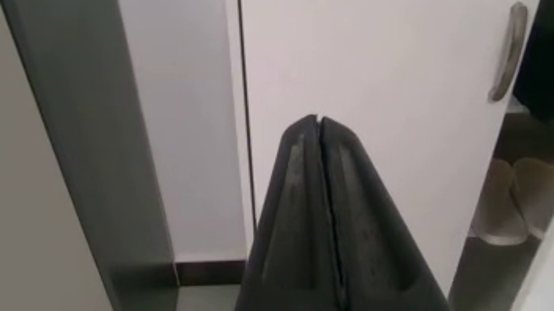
Estimate how far from the lens the spot at x=181, y=211 is. (Unit: metres) Number only.
0.895

Give me the range from the camera to the spot at x=435, y=52. (Unit: metres) Number only.
0.426

How far into the scene is the spot at x=30, y=98, counting from the camera in metres? Number only.
0.437

Does the spot at x=74, y=274 sit beyond the 1 meter mark from the camera?
No.

the depth at the spot at x=134, y=47 in metres? Number only.
0.702

